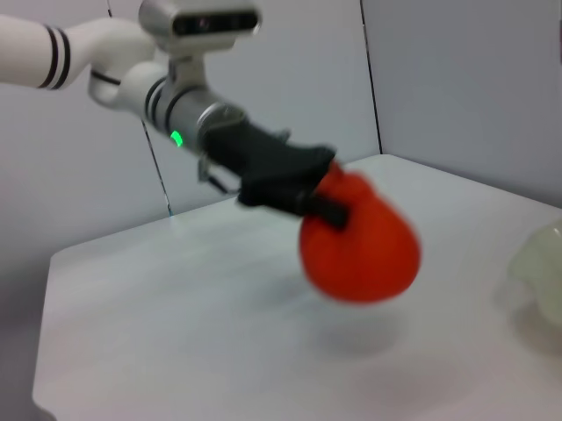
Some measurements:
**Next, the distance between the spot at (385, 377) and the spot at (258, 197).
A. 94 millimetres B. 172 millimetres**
B. 172 millimetres

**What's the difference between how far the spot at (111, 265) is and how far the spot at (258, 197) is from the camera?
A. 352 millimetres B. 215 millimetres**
A. 352 millimetres

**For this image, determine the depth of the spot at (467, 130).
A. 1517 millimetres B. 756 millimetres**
B. 756 millimetres

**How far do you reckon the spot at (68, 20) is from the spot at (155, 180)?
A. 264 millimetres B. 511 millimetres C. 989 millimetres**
A. 264 millimetres

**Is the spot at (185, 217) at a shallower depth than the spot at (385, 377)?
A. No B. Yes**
A. No

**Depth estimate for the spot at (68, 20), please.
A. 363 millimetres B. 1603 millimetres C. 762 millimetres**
C. 762 millimetres

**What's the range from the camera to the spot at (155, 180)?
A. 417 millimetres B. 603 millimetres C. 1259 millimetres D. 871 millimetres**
D. 871 millimetres

